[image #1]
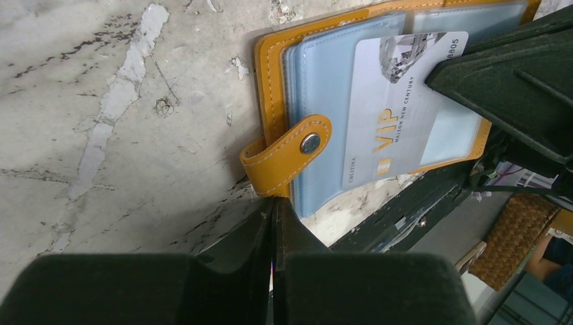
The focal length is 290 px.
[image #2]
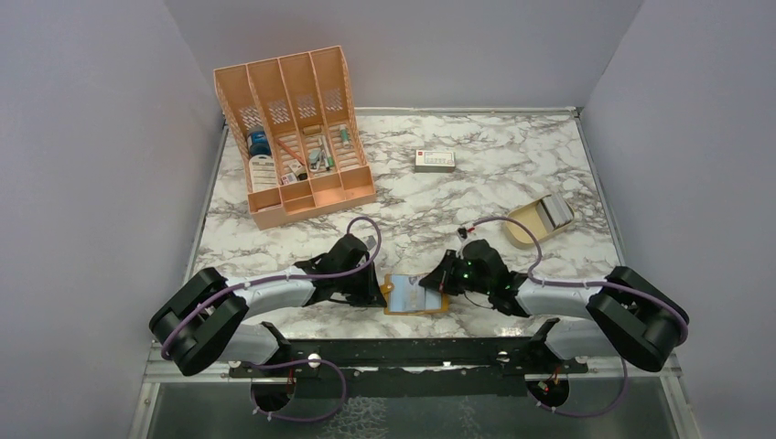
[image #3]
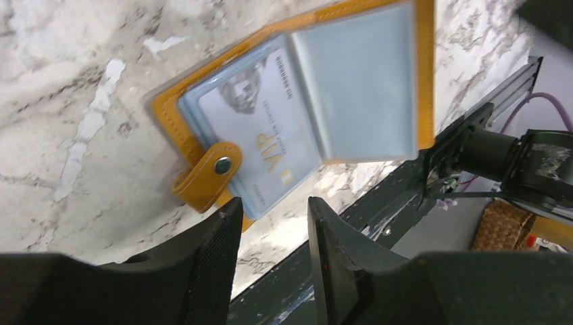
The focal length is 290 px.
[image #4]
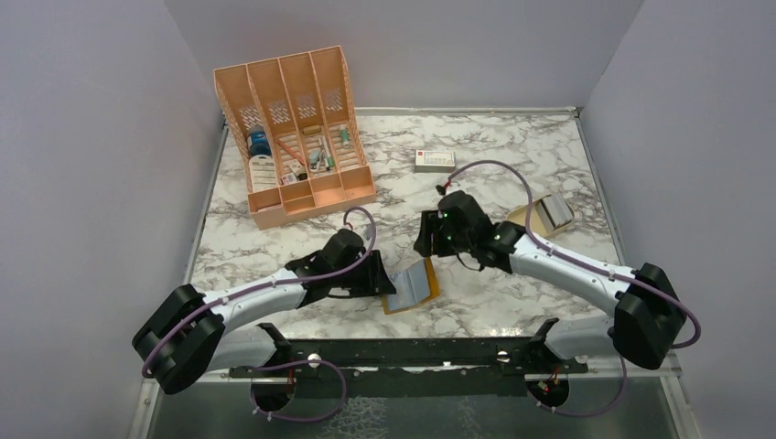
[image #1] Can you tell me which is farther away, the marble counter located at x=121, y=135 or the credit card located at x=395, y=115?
credit card
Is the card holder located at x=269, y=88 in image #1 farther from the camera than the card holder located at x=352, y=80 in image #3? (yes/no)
no
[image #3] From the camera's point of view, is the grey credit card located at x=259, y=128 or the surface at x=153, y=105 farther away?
grey credit card located at x=259, y=128
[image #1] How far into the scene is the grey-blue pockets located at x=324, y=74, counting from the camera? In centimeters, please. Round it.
12
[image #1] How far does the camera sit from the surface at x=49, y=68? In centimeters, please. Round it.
7
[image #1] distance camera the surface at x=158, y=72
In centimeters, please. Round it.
9
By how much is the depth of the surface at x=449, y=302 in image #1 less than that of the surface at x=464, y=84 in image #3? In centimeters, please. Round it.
34
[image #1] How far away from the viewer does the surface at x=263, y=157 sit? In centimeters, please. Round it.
11
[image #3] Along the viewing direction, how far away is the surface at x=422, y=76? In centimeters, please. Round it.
16
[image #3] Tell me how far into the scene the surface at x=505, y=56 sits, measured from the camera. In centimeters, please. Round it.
44
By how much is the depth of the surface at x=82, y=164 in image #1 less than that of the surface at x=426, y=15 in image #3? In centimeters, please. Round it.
6
